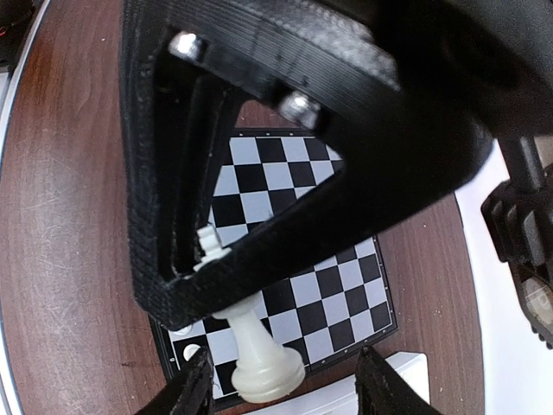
Point (x=350, y=297) — depth? Roughly 0.318 meters.
How far is point (x=91, y=161) from where the picture was taken? Roughly 0.250 meters.
If you measured from the camera, would point (x=208, y=335) or point (x=474, y=334) be closer? Point (x=208, y=335).
